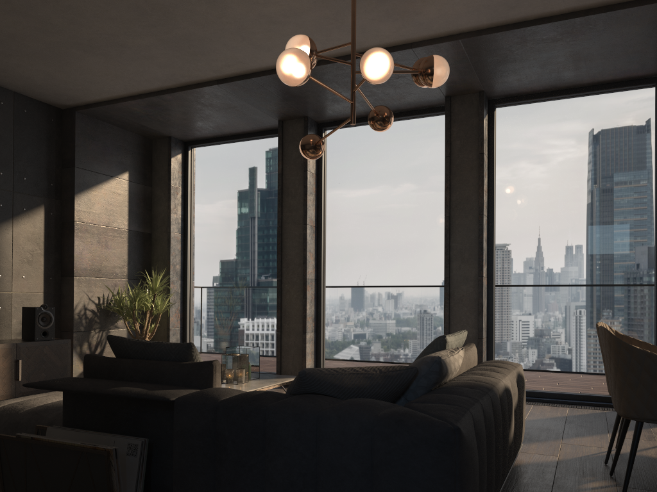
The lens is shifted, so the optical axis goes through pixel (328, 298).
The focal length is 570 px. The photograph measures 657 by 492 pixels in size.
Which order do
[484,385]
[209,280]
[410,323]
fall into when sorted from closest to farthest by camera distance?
[484,385], [410,323], [209,280]

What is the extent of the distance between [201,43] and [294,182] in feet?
6.63

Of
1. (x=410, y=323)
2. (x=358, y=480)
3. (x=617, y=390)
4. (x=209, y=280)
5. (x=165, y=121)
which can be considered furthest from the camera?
(x=209, y=280)

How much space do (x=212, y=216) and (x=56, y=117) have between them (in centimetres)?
203

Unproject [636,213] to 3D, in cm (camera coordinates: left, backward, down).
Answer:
(-282, -519, -77)

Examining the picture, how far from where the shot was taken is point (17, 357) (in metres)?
5.19

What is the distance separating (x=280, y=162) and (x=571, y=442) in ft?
13.9

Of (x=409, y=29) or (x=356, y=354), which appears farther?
(x=356, y=354)

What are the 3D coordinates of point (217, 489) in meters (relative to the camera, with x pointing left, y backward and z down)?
(0.41, -2.11, 0.71)

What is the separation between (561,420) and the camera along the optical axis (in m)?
4.59

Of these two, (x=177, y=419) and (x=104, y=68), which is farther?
(x=104, y=68)

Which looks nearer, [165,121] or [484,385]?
[484,385]

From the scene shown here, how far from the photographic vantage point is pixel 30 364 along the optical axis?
5.31 meters

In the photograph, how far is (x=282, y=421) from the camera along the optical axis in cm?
200

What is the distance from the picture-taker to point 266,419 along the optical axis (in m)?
2.03

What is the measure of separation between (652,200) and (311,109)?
345 centimetres

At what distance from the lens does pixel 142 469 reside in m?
2.39

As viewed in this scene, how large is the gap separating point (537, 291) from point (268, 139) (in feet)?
11.8

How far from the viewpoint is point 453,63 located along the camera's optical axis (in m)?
4.87

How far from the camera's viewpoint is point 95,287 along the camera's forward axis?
6421 mm

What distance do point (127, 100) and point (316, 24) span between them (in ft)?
8.29

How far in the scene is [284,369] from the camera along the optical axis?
6413mm

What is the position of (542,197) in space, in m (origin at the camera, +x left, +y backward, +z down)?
(-2.09, -5.53, -0.98)
